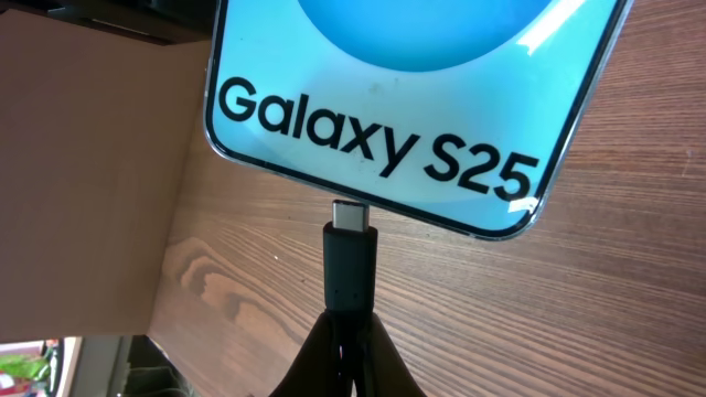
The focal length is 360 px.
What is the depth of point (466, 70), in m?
0.076
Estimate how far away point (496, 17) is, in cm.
7.4
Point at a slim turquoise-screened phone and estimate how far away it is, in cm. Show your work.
Location: (408, 99)
Opposite edges: (204, 120), (580, 120)
Span in pixels = 580 - 204 = 376 px
Real span ≈ 8.6 cm
Distance = focal length * real span / span in pixels = 360 * 8.6 / 376 = 8.2 cm
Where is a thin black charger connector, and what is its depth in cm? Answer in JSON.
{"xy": [352, 259], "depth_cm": 8.5}
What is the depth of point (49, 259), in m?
0.636
